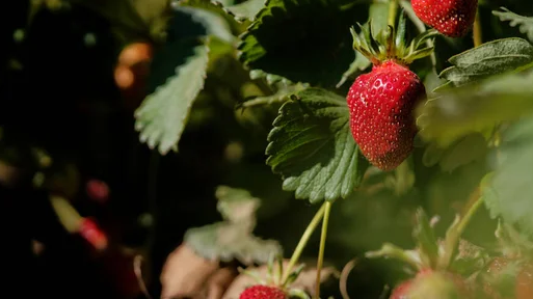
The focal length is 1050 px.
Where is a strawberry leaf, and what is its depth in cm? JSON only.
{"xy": [305, 25], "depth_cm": 42.2}
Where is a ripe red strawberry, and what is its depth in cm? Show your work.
Location: (384, 113)
Opposite edges: (381, 169), (388, 60)
Size in the image = √((388 - 381)² + (169 - 60)²) = 109 px
Physical size ≈ 3.9 cm
Distance = focal length · physical size / size in the image = 1050 · 3.9 / 109 = 37.6 cm
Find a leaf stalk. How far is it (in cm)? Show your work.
Location: (322, 247)
Opposite edges: (316, 298), (328, 201)
Size in the image = √((328 - 316)² + (298 - 201)²) = 98 px
Physical size ≈ 3.8 cm
Distance = focal length · physical size / size in the image = 1050 · 3.8 / 98 = 40.7 cm
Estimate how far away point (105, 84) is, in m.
0.560
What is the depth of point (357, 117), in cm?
38.2
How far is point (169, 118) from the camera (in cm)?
46.2
